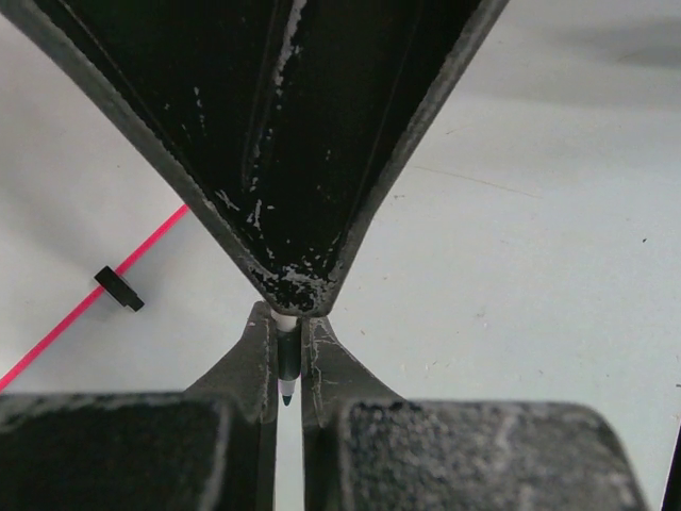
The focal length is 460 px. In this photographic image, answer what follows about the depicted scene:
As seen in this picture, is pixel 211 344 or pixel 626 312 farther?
pixel 211 344

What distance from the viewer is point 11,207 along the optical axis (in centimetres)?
30.3

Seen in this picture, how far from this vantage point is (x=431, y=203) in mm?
330

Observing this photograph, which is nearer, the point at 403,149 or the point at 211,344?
the point at 403,149

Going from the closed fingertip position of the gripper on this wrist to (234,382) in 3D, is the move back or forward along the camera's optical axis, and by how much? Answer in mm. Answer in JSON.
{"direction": "back", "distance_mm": 67}

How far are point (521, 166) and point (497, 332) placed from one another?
12.8 cm

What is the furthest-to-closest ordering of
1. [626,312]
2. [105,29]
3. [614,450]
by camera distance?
[626,312], [105,29], [614,450]

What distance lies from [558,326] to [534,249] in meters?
0.05

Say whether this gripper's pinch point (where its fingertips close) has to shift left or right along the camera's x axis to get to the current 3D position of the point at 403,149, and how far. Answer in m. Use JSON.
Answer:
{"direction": "right", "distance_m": 0.025}

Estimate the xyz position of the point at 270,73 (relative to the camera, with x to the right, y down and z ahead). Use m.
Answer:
(-0.010, -0.027, 0.067)

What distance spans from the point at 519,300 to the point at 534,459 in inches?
10.29

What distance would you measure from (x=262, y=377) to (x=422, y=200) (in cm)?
26.7

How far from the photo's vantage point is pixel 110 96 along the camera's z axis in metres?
0.06

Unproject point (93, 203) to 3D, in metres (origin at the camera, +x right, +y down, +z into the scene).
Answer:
(-0.184, -0.038, 0.324)

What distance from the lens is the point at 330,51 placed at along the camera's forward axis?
0.216 feet

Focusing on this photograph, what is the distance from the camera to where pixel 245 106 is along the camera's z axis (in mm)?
70

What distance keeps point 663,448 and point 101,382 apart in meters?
0.33

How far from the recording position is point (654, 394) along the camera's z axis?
0.24 m

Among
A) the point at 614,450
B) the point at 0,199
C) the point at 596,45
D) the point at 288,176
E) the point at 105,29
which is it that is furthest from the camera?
the point at 596,45

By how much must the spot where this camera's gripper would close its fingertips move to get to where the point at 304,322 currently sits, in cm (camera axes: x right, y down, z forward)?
(0.6, -0.2, -3.1)

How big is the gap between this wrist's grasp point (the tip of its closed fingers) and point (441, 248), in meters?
0.18

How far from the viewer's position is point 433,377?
26.4 centimetres

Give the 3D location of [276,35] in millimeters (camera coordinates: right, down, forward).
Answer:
(-9, -31, 63)

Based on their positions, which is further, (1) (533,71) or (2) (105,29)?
(1) (533,71)

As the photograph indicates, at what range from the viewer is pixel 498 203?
318mm

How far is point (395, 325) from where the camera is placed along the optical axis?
11.25 inches

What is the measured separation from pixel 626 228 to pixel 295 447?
26.0 centimetres
